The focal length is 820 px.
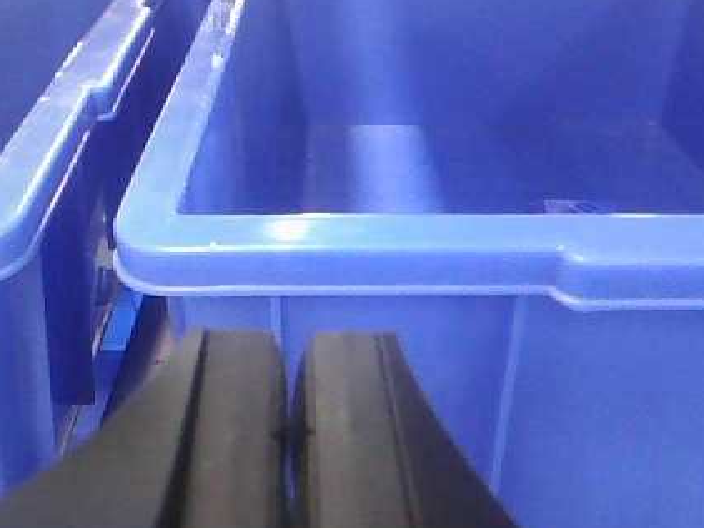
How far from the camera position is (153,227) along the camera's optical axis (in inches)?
8.66

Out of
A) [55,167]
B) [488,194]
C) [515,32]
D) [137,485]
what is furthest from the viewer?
[515,32]

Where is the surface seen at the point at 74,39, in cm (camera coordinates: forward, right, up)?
(50.8, -17.9, 14.5)

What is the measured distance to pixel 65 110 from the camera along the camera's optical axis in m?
0.291

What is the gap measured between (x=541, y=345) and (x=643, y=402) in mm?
39

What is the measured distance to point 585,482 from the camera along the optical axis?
27.5 centimetres

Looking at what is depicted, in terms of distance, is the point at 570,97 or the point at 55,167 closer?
the point at 55,167

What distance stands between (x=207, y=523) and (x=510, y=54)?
61.1 centimetres

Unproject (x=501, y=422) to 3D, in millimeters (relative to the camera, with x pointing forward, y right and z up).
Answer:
(257, 44, -47)

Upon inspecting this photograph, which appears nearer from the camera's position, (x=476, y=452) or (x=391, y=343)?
(x=391, y=343)

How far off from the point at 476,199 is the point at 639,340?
1.126ft

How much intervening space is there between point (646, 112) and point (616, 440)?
46.5 cm

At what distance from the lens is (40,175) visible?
0.249m

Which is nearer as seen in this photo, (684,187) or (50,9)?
(50,9)

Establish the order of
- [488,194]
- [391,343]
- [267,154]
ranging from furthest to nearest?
[488,194]
[267,154]
[391,343]

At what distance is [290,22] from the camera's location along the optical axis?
2.050 feet

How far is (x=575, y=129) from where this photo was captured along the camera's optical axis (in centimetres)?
67.0

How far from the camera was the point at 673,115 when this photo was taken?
25.71 inches

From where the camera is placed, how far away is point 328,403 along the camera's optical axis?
0.100 m

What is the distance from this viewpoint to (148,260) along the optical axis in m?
0.214

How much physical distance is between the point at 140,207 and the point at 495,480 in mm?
139

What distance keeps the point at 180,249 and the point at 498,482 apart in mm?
129

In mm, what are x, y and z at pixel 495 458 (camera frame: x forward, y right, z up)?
(266, 43, -59)
